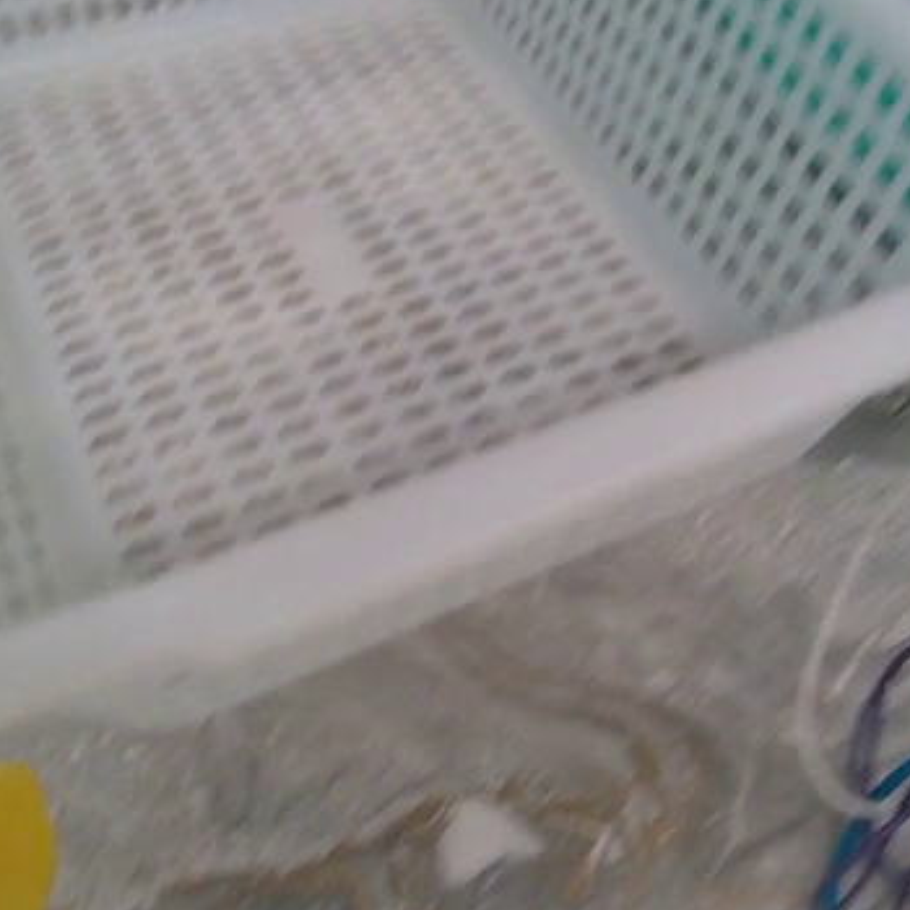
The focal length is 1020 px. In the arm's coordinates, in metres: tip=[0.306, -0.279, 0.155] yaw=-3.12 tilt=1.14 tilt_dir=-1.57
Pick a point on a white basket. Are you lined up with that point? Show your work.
White basket: at (253, 230)
Spot straight below the gripper: below the picture
Error right in the picture ≈ -0.092 m
Error up in the picture ≈ 0.233 m
Picture right, in the arm's axes = (cos(yaw), sin(yaw)) = (cos(-3.12), sin(-3.12)) = (-1.000, -0.022)
Picture up, in the arm's axes = (-sin(yaw), cos(yaw)) = (0.022, -1.000)
Move = error right · picture right + error up · picture up = -0.092 · (-1.000, -0.022) + 0.233 · (0.022, -1.000) = (0.097, -0.231) m
New position = tip + move = (0.306, -0.279) + (0.097, -0.231) = (0.403, -0.510) m
Length of the move = √(0.097² + (-0.231)²) = 0.251 m
Lined up (within 0.02 m)? 0.251 ≥ 0.02, so no
